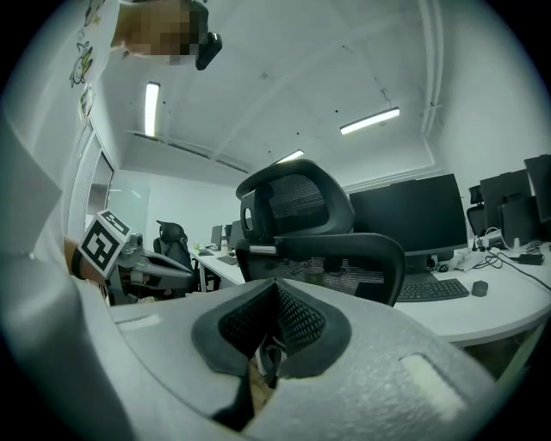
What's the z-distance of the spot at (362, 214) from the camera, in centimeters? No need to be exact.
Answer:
~54 centimeters
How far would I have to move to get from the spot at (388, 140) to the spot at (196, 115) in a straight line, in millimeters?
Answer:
~4211 millimeters
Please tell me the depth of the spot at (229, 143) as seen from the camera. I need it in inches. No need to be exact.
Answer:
~112 inches
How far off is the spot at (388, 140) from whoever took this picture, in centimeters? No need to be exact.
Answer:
~224 centimeters
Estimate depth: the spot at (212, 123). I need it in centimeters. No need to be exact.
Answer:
~218 centimeters
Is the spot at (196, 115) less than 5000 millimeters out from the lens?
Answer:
Yes
